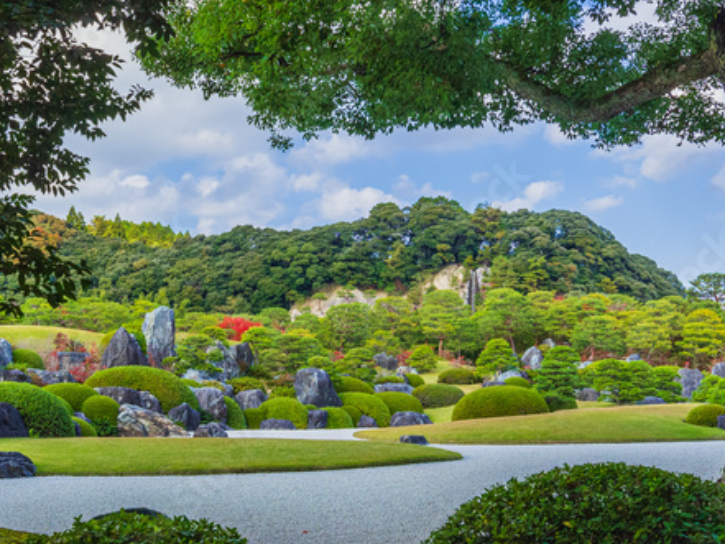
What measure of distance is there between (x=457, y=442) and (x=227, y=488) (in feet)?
26.7

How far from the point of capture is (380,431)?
64.0 ft

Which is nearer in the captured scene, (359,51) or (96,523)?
(96,523)

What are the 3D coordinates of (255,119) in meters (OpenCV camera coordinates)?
(-1.39, -1.92, 9.88)

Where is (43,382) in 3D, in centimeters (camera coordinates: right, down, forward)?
(-943, 325, 2185)

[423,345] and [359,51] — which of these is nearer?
[359,51]

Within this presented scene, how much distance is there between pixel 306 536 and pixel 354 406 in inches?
731

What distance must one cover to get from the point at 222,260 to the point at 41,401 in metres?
33.2

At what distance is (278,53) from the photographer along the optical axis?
7446 millimetres

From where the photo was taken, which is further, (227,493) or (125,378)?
(125,378)

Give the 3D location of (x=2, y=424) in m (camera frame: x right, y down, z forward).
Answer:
(-6.61, 2.80, 13.44)

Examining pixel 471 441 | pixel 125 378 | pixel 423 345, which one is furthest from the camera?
pixel 423 345

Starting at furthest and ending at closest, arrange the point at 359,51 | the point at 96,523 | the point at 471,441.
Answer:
the point at 471,441
the point at 359,51
the point at 96,523

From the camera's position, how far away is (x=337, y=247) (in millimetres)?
50980

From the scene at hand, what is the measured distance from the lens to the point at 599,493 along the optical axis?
117 inches

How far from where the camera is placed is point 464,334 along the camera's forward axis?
126 feet

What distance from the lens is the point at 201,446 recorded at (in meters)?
12.9

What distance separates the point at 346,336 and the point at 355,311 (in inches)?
62.0

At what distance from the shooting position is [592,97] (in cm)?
886

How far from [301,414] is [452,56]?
16.3 metres

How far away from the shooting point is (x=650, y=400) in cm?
2861

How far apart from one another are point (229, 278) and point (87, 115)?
4132 centimetres

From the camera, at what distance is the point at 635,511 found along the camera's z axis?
9.47 ft
